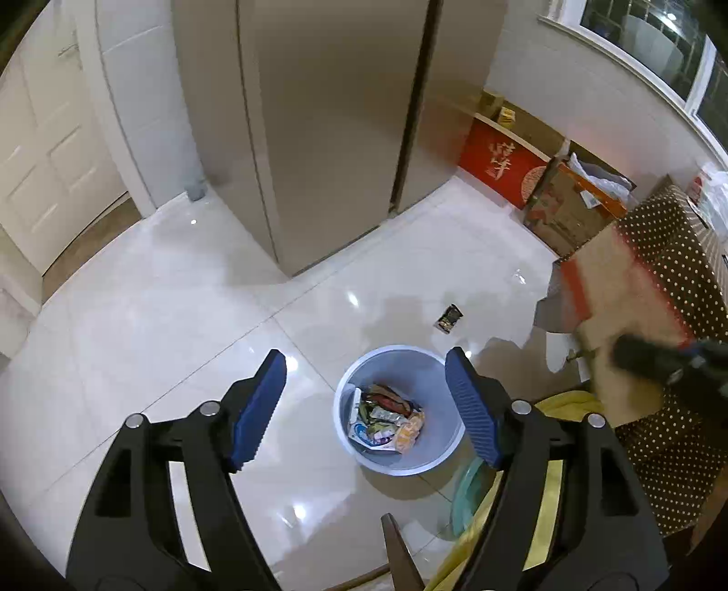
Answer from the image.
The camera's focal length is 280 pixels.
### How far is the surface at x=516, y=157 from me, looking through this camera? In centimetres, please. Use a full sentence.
The estimated depth of the surface at x=516, y=157 from the camera is 103.9 centimetres.

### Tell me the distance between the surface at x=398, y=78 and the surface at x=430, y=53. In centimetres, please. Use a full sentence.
In the real scene, the surface at x=398, y=78 and the surface at x=430, y=53 are separated by 13.0 centimetres, point to point.

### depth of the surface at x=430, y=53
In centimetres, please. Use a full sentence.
From the viewpoint of this photo, the surface at x=430, y=53 is 53.3 centimetres away.

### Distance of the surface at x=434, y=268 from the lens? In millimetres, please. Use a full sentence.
The surface at x=434, y=268 appears at a camera distance of 946 millimetres.

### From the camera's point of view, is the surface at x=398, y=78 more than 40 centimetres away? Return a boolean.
true

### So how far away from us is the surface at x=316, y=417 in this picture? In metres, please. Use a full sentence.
The surface at x=316, y=417 appears at a camera distance of 0.652 metres.

